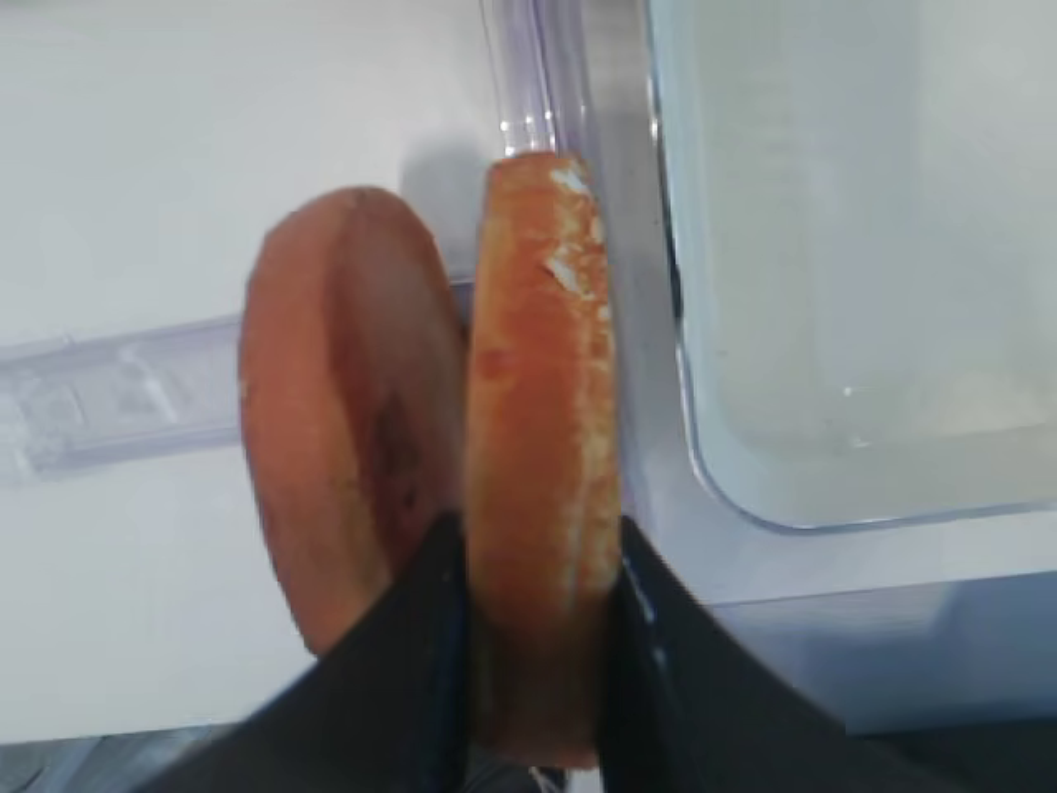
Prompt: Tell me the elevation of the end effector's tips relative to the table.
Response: 9.7 centimetres.

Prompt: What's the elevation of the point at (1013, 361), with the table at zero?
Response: 0.0 centimetres.

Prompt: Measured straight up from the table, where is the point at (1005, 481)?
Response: 1.7 centimetres.

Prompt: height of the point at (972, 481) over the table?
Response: 1.6 centimetres.

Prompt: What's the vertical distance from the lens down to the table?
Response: 20.1 centimetres.

